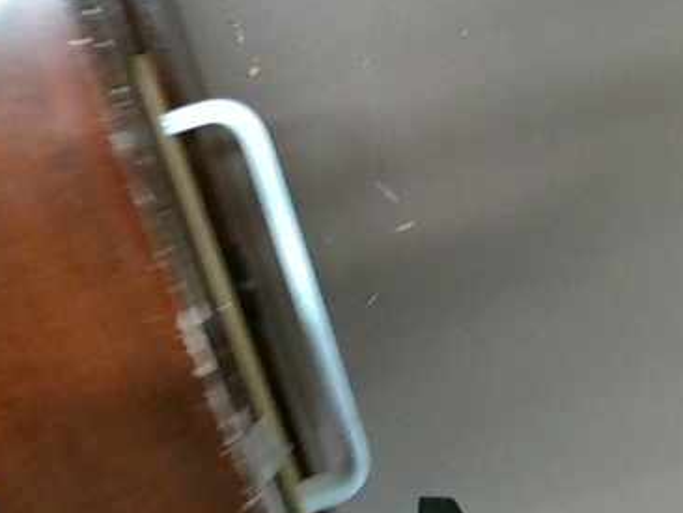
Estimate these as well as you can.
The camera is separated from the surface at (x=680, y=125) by 43.2 cm.
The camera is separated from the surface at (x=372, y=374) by 45.3 cm.
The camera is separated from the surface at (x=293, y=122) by 39.8 cm.
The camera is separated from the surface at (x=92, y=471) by 21.4 cm.
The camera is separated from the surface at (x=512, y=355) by 46.3 cm.
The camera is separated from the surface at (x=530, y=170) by 42.8 cm.
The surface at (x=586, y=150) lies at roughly 42.9 cm from the camera.
